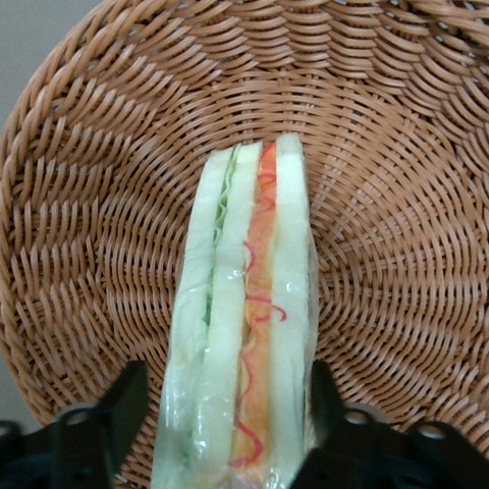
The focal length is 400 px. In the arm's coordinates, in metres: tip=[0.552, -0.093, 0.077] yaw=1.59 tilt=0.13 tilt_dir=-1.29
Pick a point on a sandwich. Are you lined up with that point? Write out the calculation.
Sandwich: pixel (242, 317)
Spot straight below the gripper: (231, 376)
Gap right in the picture ≈ 0.009 m
Gap up in the picture ≈ 0.033 m
Picture right, in the arm's axes = (cos(yaw), sin(yaw)) = (cos(1.59), sin(1.59)) = (-0.019, 1.000)
Picture up, in the arm's axes = (-sin(yaw), cos(yaw)) = (-1.000, -0.019)
Move = gap right · picture right + gap up · picture up = 0.009 · (-0.019, 1.000) + 0.033 · (-1.000, -0.019) = (-0.033, 0.008) m
Target = tip + move = (0.552, -0.093) + (-0.033, 0.008) = (0.519, -0.085) m
Distance to move = √((-0.033)² + 0.008²) = 0.034 m
Lined up (within 0.02 m)? 0.034 ≥ 0.02, so no
